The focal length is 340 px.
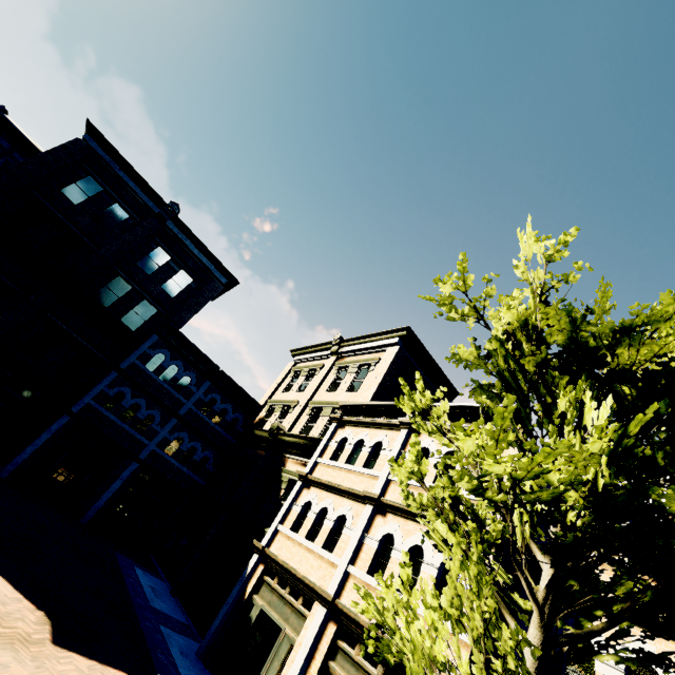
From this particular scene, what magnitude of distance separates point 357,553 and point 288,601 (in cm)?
272

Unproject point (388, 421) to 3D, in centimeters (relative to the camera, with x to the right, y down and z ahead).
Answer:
(193, 317, 1276)

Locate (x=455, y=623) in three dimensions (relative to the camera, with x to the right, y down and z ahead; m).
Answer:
(1.65, 4.02, 4.74)

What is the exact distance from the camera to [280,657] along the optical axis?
29.8ft

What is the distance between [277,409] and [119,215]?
14.8 metres

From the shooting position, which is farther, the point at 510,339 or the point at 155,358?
the point at 155,358

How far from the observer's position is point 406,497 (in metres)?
6.09

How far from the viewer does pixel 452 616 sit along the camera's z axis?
15.7 ft

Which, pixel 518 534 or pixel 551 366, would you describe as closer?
pixel 518 534

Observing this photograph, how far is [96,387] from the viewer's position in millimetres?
17141

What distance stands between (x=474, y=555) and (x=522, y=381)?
2.83m

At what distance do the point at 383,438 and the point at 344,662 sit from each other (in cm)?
620

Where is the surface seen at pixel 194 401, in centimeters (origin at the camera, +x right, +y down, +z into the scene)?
(-846, 378, 1998)

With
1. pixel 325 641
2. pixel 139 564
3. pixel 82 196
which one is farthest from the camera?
pixel 82 196

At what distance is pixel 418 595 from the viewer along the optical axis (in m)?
4.52

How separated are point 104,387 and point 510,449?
18.7m

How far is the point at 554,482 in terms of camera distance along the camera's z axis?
4242 millimetres

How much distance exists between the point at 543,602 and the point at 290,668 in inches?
294

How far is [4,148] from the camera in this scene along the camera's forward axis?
1984 cm

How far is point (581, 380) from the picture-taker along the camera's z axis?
518 cm

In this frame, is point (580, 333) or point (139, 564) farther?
point (139, 564)

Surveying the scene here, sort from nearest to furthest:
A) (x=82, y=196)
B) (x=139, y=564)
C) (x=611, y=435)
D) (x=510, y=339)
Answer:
(x=611, y=435)
(x=510, y=339)
(x=139, y=564)
(x=82, y=196)

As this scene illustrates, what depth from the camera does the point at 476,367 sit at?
22.3 feet
